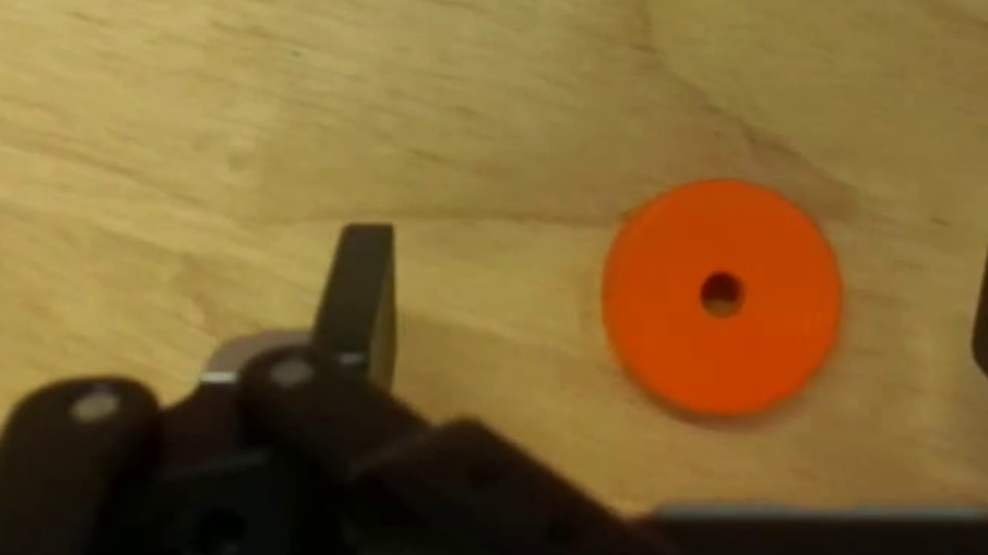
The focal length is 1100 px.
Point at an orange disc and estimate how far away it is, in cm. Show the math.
Position in the image: (724, 276)
Edges: (603, 297), (840, 297)
Size in the image = 840 - 603 = 237 px
True size ≈ 3.7 cm
Depth = focal length × true size / size in the image = 1100 × 3.7 / 237 = 17.2 cm
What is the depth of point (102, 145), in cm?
18.3
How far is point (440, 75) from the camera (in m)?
0.185
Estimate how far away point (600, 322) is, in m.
0.180
